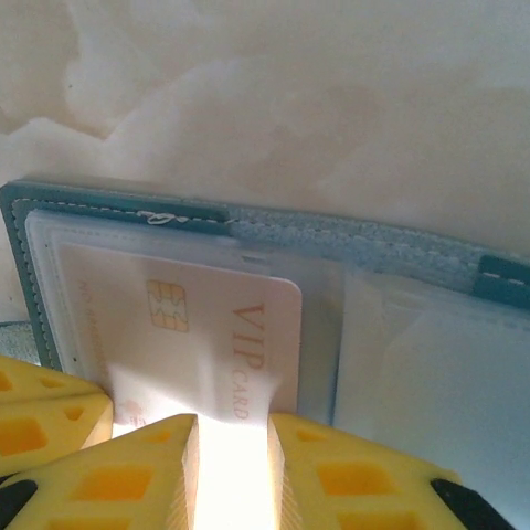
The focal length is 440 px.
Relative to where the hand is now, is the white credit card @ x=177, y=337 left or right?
left

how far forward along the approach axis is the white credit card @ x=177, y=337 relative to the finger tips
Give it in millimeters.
8

